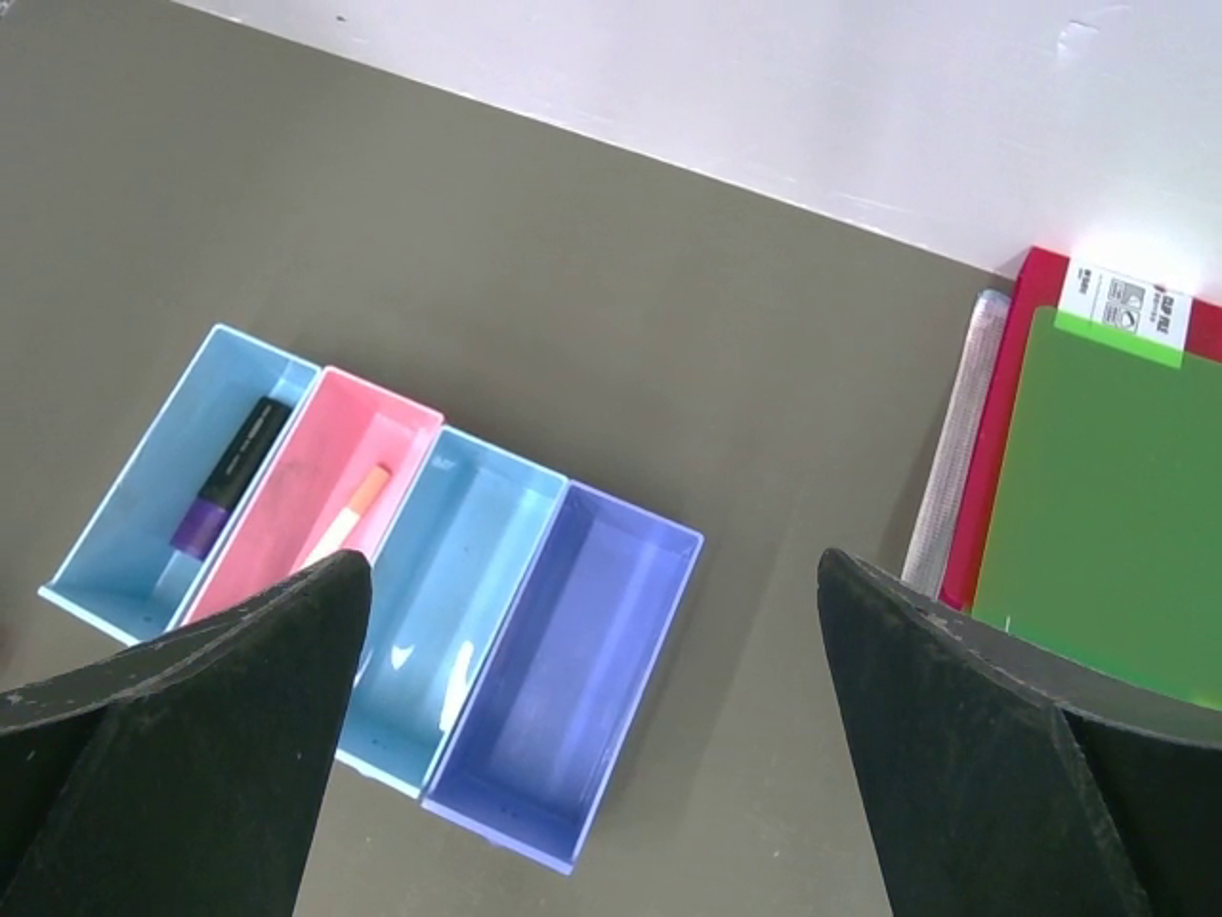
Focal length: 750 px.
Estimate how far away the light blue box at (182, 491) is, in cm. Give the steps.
Actual size ≈ 16.9 cm
Edges: (95, 625), (276, 349)
Apparent size = sqrt((276 - 95)^2 + (625 - 349)^2) = 330 px
Depth = focal length * actual size / apparent size = 750 * 16.9 / 330 = 38.4 cm
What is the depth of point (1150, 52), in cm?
31.9
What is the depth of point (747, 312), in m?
0.480
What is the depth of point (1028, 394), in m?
0.402
